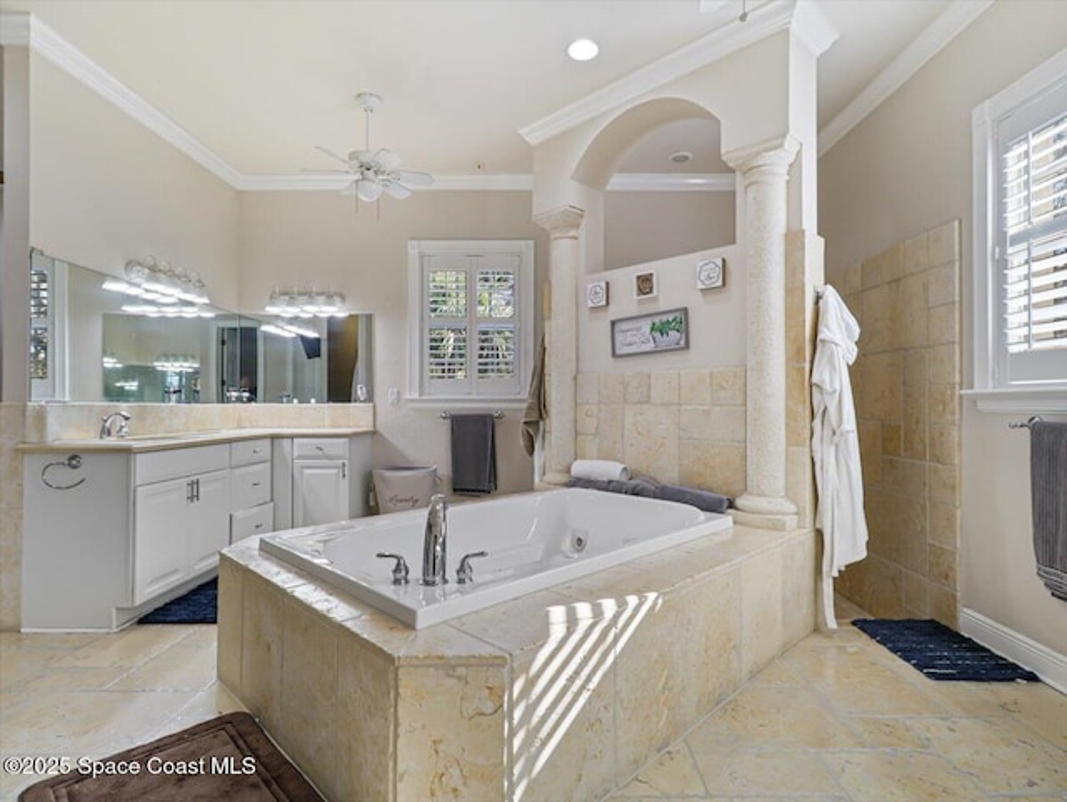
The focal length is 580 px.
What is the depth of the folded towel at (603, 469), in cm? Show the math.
Endpoints: (570, 468), (629, 470)
Real span ≈ 31.8 cm
Span in pixels = sqrt((629 - 570)^2 + (470 - 468)^2) = 59 px
Depth = focal length * real span / span in pixels = 580 * 31.8 / 59 = 312.6 cm
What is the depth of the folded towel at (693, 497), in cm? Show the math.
Endpoints: (657, 488), (731, 507)
Real span ≈ 35.2 cm
Span in pixels = sqrt((731 - 657)^2 + (507 - 488)^2) = 76 px
Depth = focal length * real span / span in pixels = 580 * 35.2 / 76 = 268.6 cm
